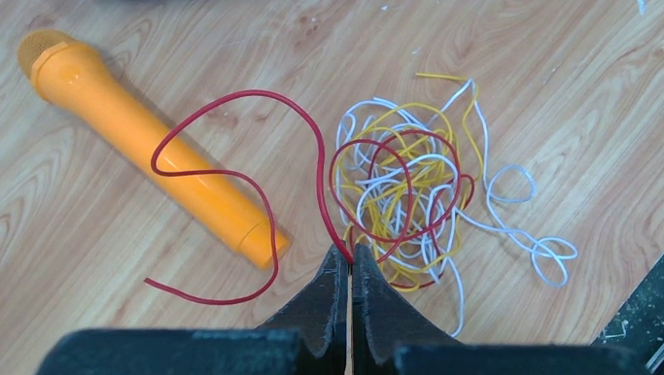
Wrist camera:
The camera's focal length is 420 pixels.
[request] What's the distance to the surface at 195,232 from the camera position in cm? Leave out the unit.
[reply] 30.0
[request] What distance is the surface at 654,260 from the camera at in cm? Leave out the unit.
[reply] 23.5
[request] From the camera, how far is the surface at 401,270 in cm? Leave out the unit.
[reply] 26.1
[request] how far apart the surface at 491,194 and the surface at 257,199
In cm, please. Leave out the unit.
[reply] 15.6
